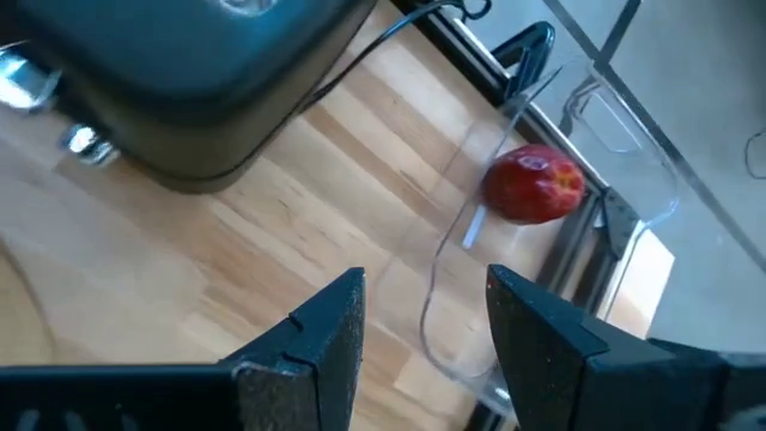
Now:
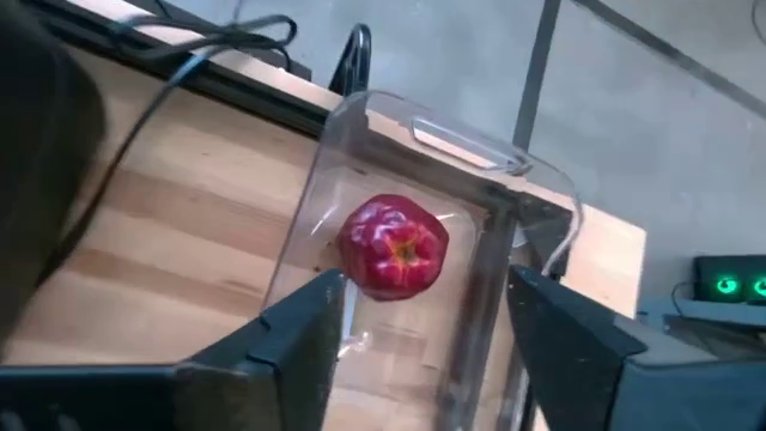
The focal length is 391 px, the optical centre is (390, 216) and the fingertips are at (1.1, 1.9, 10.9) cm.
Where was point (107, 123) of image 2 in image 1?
[362, 25]
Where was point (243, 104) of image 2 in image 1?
[450, 48]
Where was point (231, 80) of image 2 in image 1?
[449, 28]
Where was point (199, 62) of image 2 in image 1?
[435, 7]
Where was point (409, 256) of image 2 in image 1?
[564, 185]
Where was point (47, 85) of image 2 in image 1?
out of view
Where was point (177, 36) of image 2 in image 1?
out of view
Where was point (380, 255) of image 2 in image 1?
[547, 176]
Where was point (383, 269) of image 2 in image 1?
[545, 188]
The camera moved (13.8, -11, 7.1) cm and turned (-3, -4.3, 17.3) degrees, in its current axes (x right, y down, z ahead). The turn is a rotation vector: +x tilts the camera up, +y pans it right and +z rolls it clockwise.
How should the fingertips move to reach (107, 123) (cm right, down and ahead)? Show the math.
Match in image 1: (362, 25)
Lens distortion: small
With the camera's turn undone = (362, 25) rotated by (3, 4.3, -17.3) degrees = (331, 14)
Parallax in x = 331 − 107 = 224 px
Pixels from centre = 331 − 390 = -59 px
Depth = (focal length × move right − pixels from centre × move ahead) ÷ parallax = (391 × 13.8 − (-59) × 7.1) ÷ 224 = (5395.8 − (-418.9)) ÷ 224 = 5814.7 ÷ 224 = 26.0 cm
Right of the camera ≈ -19.2 cm
Down from the camera ≈ -6.2 cm
From the fingertips = (right, down, depth) − fingertips = (-19.2, -6.2, 26.0) − (1.1, 1.9, 10.9) = (-20.3, -8.1, 15.1) cm
Between the fingers? no
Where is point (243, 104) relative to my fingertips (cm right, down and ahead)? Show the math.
Match in image 1: (450, 48)
Lens distortion: small
With the camera's turn undone = (450, 48) rotated by (3, 4.3, -17.3) degrees = (424, 6)
Parallax in x = 424 − 243 = 181 px
Pixels from centre = 424 − 390 = 34 px
Depth = (focal length × move right − pixels from centre × move ahead) ÷ parallax = (391 × 13.8 − 34 × 7.1) ÷ 181 = (5395.8 − 241.4) ÷ 181 = 5154.4 ÷ 181 = 28.5 cm
Right of the camera = (x − centre x) × depth ÷ focal length = (243 − 390) × 28.5 ÷ 391 = -10.7 cm
Down from the camera = (y − centre y) × depth ÷ focal length = (104 − 216) × 28.5 ÷ 391 = -8.2 cm
From the fingertips = (right, down, depth) − fingertips = (-10.7, -8.2, 28.5) − (1.1, 1.9, 10.9) = (-11.8, -10.1, 17.6) cm
Between the fingers? no
